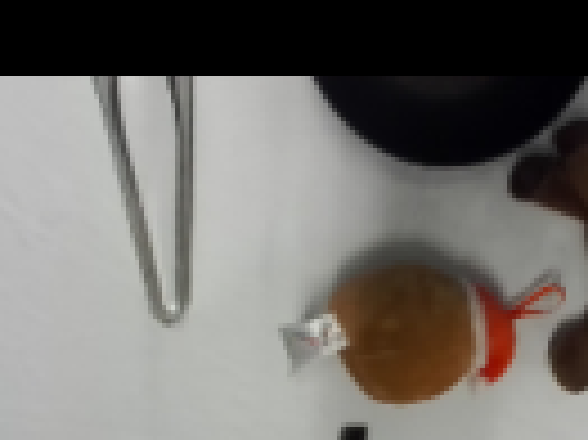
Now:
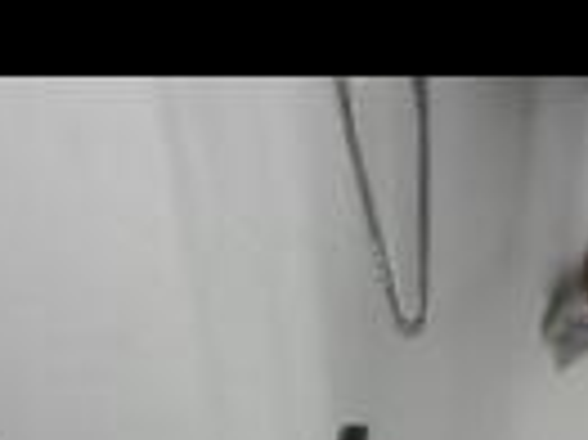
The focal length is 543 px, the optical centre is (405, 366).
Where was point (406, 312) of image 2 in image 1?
[167, 303]
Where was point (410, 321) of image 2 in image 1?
[171, 312]
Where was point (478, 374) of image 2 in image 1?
[236, 372]
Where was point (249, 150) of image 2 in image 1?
[13, 122]
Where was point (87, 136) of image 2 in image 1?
out of view
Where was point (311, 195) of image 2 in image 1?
[76, 177]
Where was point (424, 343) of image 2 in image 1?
[185, 336]
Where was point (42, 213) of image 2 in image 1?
out of view
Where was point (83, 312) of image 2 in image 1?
out of view
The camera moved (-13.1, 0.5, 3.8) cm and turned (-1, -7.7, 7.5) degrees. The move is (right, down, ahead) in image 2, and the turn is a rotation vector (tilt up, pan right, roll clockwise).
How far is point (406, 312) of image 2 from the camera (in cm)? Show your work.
Match in image 1: (167, 303)
Lens distortion: small
Without the rotation = (167, 303) rotated by (1, 7.7, -7.5) degrees = (243, 322)
Shift in x = 243 - 406 = -163 px
Pixels from centre = 243 - 405 = -162 px
Depth = (focal length * move right - pixels from centre * move ahead) / shift = (543 * (-13.1) - (-162) * 3.8) / (-163) = (-7113.3 - (-615.6)) / (-163) = -6497.7 / (-163) = 39.9 cm
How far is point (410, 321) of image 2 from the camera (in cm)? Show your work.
Match in image 1: (171, 312)
Lens distortion: small
Without the rotation = (171, 312) rotated by (1, 7.7, -7.5) degrees = (248, 330)
Shift in x = 248 - 410 = -162 px
Pixels from centre = 248 - 405 = -157 px
Depth = (focal length * move right - pixels from centre * move ahead) / shift = (543 * (-13.1) - (-157) * 3.8) / (-162) = (-7113.3 - (-596.6)) / (-162) = -6516.7 / (-162) = 40.2 cm
